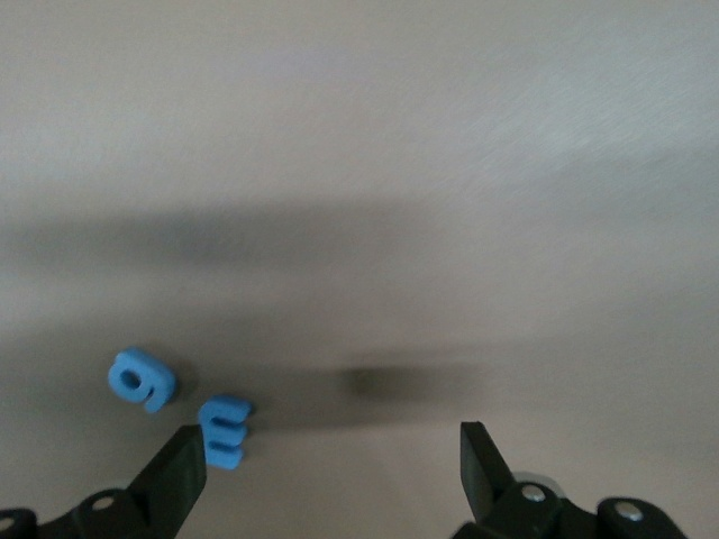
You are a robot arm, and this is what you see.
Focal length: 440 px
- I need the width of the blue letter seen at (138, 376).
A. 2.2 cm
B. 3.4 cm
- B. 3.4 cm
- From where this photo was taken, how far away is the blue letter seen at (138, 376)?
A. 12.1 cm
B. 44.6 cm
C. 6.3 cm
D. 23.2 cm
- D. 23.2 cm
